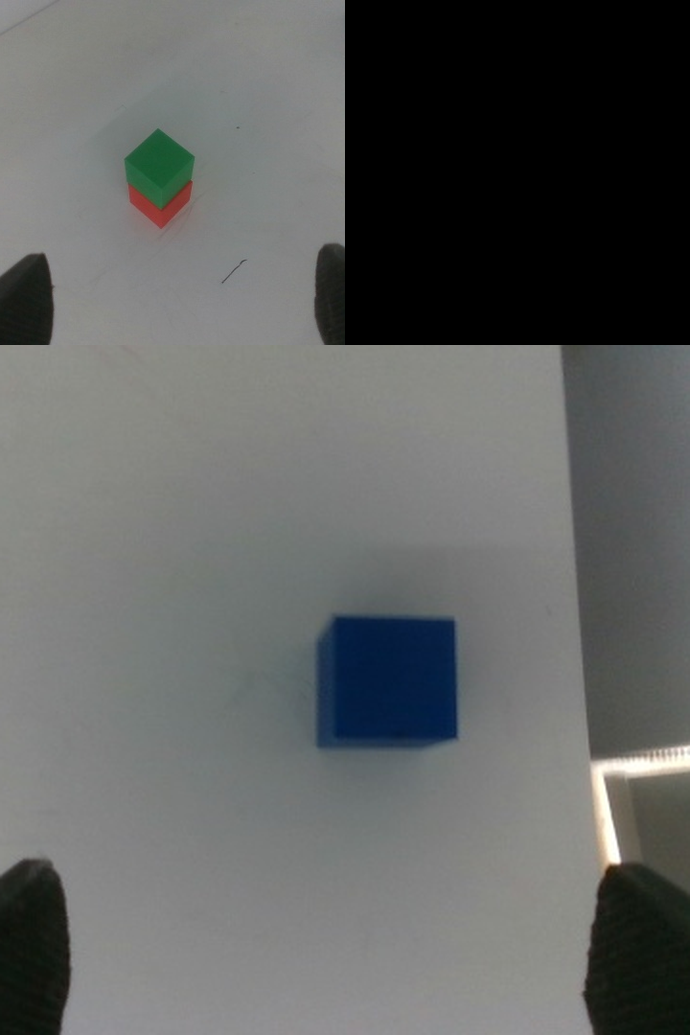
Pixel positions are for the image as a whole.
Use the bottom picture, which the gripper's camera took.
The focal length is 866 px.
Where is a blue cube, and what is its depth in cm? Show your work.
Pixel: (386, 679)
Endpoints: (387, 617), (387, 746)
Size in the image = 746 - 617 = 129 px
True size ≈ 5.0 cm
Distance = focal length * true size / size in the image = 866 * 5.0 / 129 = 33.6 cm
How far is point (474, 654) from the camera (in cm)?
39.1
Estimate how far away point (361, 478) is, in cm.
40.4
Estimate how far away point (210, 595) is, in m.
0.387
